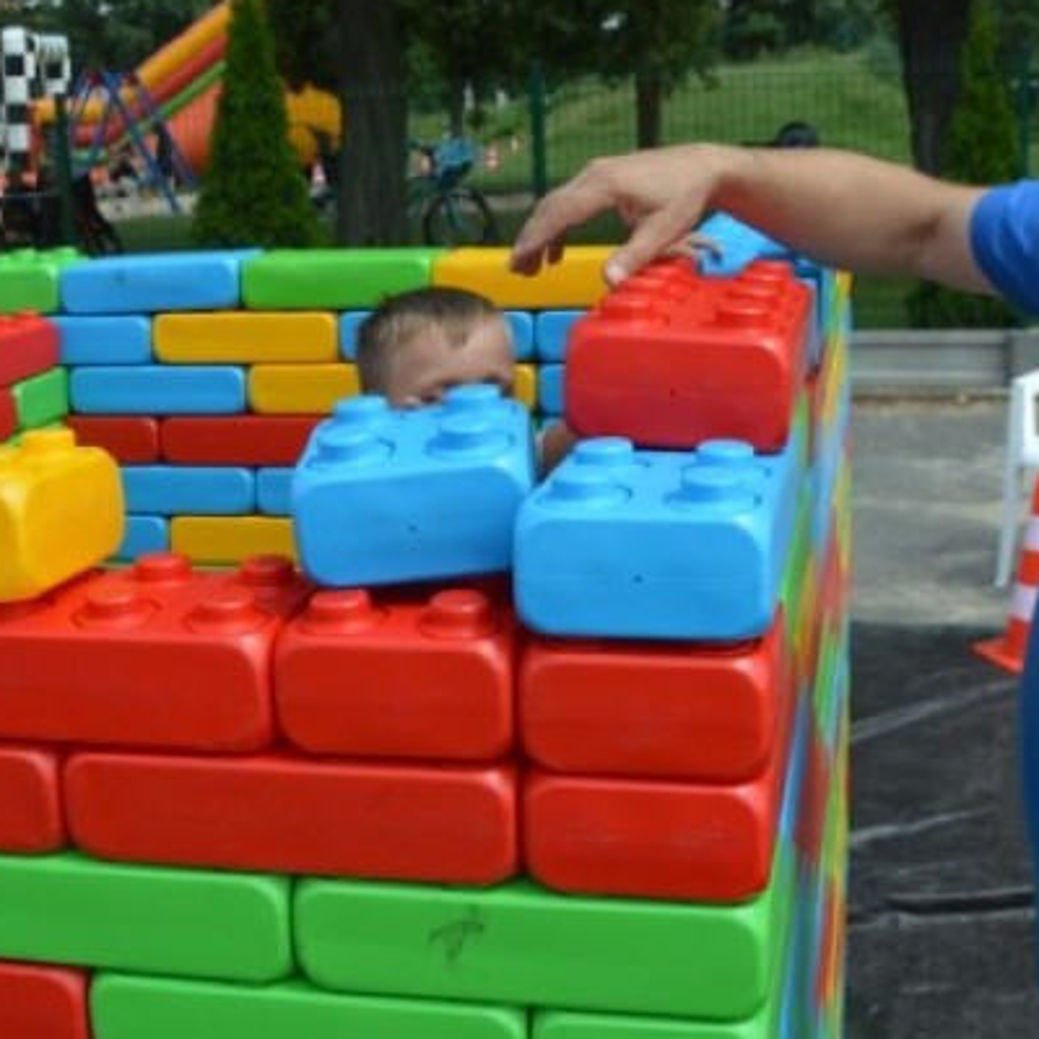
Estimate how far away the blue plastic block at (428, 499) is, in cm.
152.8
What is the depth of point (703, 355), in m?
1.677
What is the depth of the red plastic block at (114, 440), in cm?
490.2
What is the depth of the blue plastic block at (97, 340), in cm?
483.2
